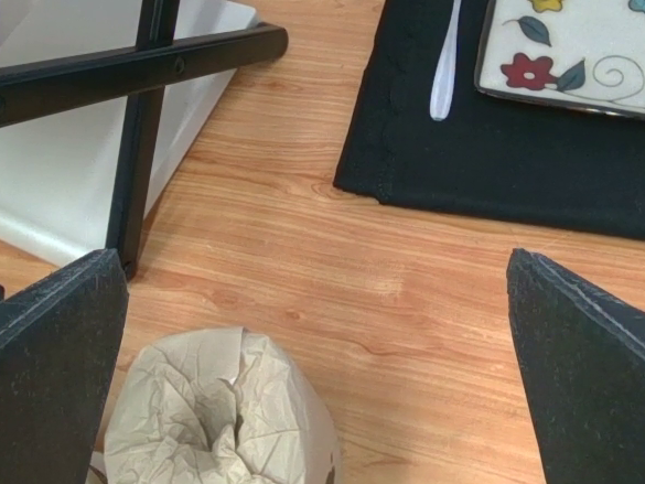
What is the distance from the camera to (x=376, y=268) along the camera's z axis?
19.20 inches

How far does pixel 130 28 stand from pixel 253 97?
127mm

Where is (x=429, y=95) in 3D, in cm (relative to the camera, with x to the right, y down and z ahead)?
(8.1, -11.1, 53.0)

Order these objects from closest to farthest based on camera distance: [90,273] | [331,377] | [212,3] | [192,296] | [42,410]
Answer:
[42,410]
[90,273]
[331,377]
[192,296]
[212,3]

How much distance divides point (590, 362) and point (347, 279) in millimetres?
385

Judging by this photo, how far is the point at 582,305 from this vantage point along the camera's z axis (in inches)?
4.23

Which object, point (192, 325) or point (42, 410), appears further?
point (192, 325)

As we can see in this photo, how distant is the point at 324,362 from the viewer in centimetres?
46.6

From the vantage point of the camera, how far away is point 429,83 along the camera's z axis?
1.756ft

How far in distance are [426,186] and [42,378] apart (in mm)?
410

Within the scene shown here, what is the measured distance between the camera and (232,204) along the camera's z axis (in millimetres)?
521

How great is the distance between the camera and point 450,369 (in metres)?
0.46

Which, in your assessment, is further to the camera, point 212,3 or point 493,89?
point 212,3

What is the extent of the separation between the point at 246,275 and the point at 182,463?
181 millimetres

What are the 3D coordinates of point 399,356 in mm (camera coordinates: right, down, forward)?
(49, 72, 462)

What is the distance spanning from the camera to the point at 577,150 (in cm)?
49.5

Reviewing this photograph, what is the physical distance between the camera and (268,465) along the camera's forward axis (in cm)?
33.1

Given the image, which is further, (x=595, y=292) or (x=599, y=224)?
(x=599, y=224)

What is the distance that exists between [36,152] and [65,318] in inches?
17.91

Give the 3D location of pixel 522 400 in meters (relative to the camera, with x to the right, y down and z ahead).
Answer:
(0.121, 0.096, 0.442)

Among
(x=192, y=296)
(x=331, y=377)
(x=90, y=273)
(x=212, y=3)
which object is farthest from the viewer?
(x=212, y=3)

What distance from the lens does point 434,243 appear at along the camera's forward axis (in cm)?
49.0

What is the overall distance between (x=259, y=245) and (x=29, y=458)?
40.1 cm
